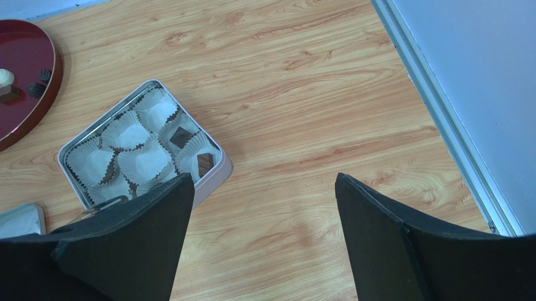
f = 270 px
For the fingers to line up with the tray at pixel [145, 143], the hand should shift 17.4 cm to the left.
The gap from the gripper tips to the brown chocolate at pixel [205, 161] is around 25.6 cm.
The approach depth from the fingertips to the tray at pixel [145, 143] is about 17.7 cm.
